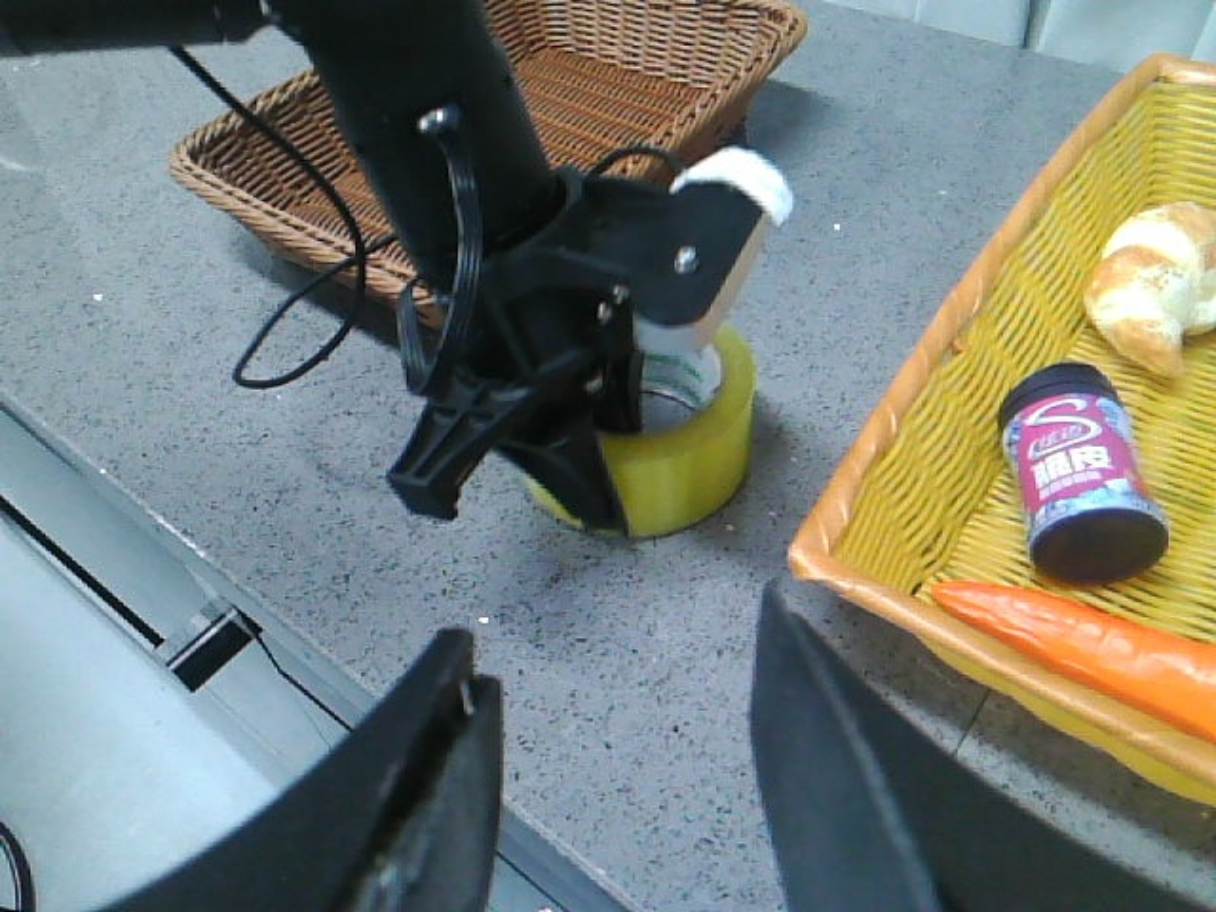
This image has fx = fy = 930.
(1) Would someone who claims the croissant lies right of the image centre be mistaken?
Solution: no
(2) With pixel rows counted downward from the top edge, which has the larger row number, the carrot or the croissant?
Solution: the carrot
